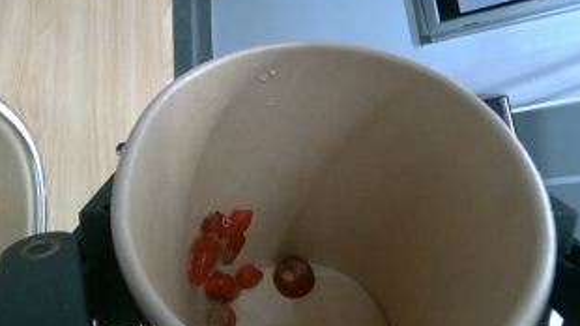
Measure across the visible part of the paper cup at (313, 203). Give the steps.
True size ≈ 7.4 cm
Endpoints: (111, 203), (549, 203)
Apparent size = 549 - 111 = 438 px
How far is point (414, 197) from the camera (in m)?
0.103
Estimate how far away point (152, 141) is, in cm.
7.9
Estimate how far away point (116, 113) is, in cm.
40.2
